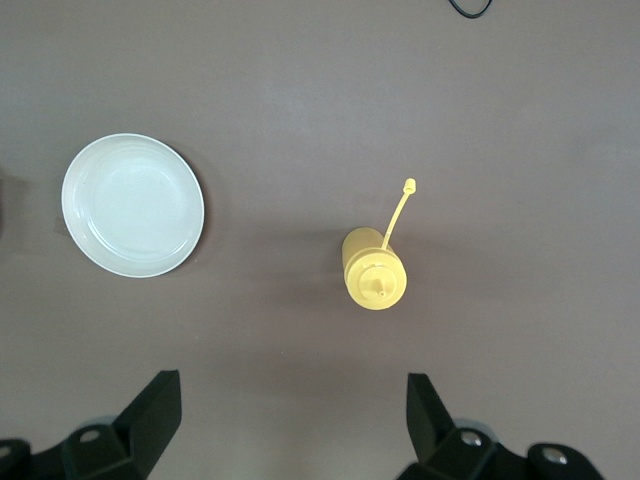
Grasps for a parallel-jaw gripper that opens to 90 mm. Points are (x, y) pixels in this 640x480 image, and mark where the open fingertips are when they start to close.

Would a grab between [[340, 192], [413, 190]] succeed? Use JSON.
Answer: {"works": false, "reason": "off_balance"}

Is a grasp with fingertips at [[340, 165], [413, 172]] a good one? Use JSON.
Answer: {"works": false, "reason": "off_balance"}

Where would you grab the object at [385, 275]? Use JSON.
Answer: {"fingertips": [[340, 268], [410, 271]]}

